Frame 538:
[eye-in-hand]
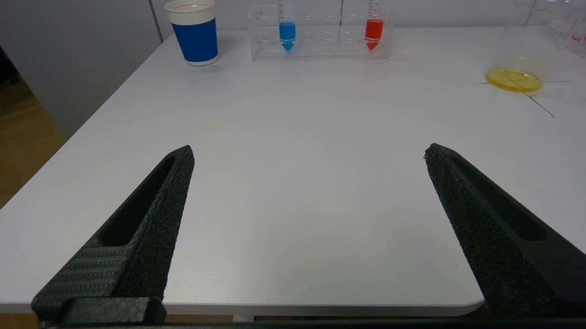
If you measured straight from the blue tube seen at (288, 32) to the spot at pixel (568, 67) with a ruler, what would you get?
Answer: The direct distance between the blue tube seen at (288, 32) and the spot at pixel (568, 67) works out to 17.8 inches.
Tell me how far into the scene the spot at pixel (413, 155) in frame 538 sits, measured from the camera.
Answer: The distance between the camera and the spot at pixel (413, 155) in frame 538 comes out to 12.4 inches.
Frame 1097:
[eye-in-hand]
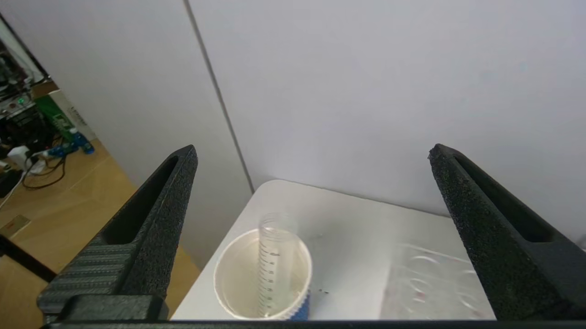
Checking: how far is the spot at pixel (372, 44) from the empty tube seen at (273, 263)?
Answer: A straight line from the spot at pixel (372, 44) to the empty tube seen at (273, 263) would be 8.2 inches long.
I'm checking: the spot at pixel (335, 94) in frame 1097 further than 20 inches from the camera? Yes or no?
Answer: no
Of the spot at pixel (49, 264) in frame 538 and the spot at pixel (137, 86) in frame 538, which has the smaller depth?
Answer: Between the spot at pixel (49, 264) in frame 538 and the spot at pixel (137, 86) in frame 538, the one that comes first in depth is the spot at pixel (49, 264) in frame 538.
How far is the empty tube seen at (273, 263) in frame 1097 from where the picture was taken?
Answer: Seen from the camera, the empty tube seen at (273, 263) in frame 1097 lies at a depth of 9.9 inches.
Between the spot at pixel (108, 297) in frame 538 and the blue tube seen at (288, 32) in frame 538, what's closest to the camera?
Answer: Measured from the camera, the closer of the spot at pixel (108, 297) in frame 538 and the blue tube seen at (288, 32) in frame 538 is the spot at pixel (108, 297) in frame 538.
